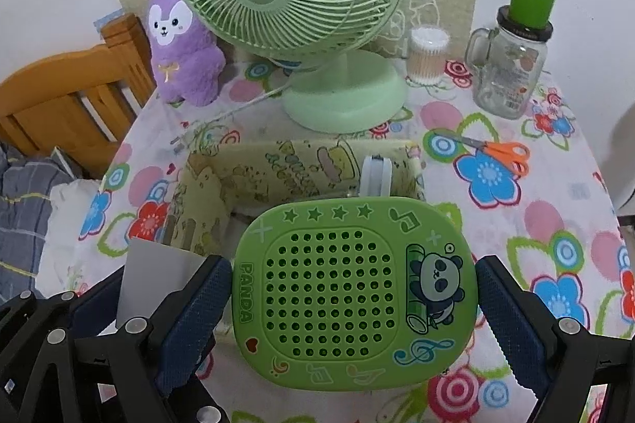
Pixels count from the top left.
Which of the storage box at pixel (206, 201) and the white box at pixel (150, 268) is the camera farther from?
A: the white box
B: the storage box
B: the storage box
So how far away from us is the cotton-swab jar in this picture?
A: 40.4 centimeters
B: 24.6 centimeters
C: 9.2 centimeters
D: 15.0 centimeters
A: 40.4 centimeters
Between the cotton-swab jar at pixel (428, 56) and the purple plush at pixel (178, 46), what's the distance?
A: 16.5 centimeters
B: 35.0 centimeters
B: 35.0 centimeters
